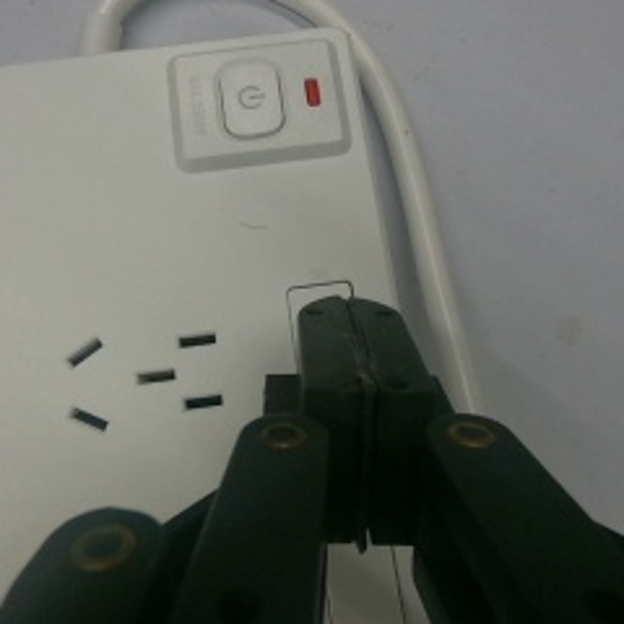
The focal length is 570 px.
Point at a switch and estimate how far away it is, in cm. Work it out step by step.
Pixel: (248, 76)
Opposite edges: (221, 102), (278, 95)
Apparent size = sqrt((278 - 221)^2 + (102 - 95)^2) = 57 px
Real size ≈ 1.3 cm
Distance = focal length * real size / apparent size = 570 * 1.3 / 57 = 13.0 cm
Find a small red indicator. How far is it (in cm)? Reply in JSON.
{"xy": [313, 97], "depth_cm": 12.5}
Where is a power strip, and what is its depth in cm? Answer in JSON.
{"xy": [188, 217], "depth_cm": 12.1}
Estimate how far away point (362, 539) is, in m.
0.078
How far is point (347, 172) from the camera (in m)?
0.123
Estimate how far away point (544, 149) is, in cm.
15.1
